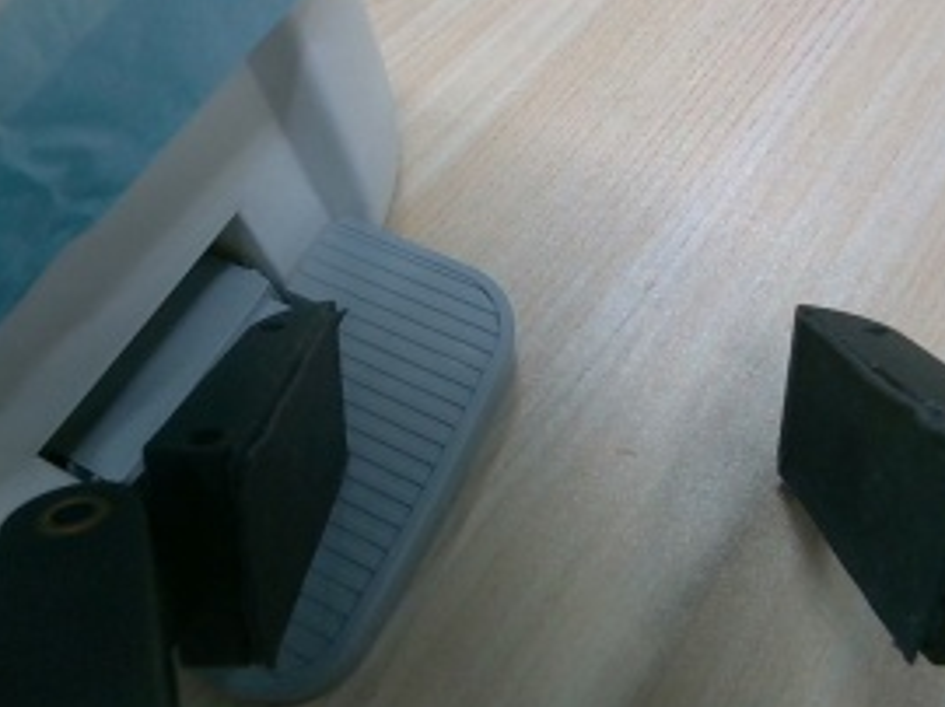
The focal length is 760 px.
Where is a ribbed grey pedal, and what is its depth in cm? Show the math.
Pixel: (428, 323)
Endpoints: (334, 681), (415, 247)
Apparent size = sqrt((415 - 334)^2 + (681 - 247)^2) = 441 px
Actual size ≈ 6.4 cm
Distance from the camera = focal length * actual size / apparent size = 760 * 6.4 / 441 = 11.0 cm
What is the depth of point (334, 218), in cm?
12.9
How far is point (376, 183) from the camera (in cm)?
13.5
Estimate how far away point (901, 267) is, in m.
0.12
